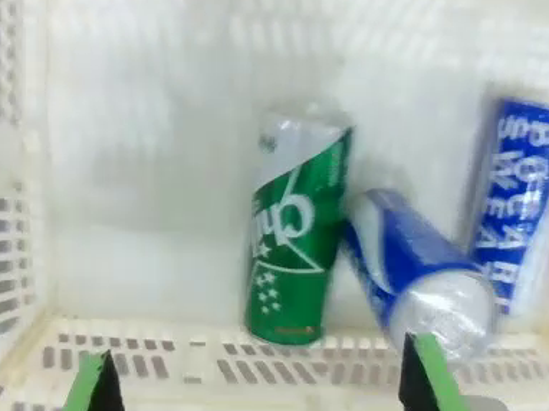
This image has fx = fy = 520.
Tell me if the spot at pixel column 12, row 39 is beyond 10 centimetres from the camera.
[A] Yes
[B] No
[A]
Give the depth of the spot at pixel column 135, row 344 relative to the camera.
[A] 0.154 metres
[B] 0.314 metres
[B]
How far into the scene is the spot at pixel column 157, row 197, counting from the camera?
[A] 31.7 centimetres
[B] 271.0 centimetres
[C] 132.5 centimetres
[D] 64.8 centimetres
[A]
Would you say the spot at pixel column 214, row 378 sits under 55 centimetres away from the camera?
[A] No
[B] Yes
[B]
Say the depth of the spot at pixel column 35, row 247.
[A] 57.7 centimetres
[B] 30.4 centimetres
[B]
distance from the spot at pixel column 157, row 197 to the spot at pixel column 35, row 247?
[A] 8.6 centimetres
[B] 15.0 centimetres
[A]
